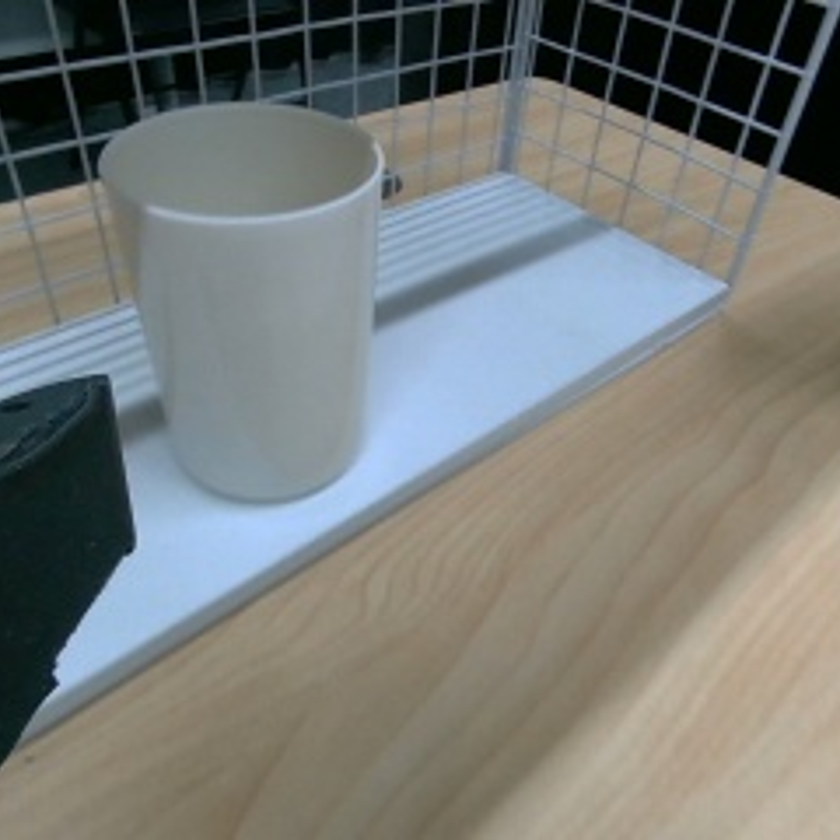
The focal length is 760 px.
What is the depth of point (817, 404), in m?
0.337
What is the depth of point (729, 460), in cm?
30.4
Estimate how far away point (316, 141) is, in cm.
22.3
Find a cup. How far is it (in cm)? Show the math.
Pixel: (243, 180)
Endpoints: (241, 103), (241, 498)
Apparent size = 498 − 103 = 395 px
Real size ≈ 11.8 cm
Depth = focal length × real size ÷ apparent size = 760 × 11.8 ÷ 395 = 22.7 cm
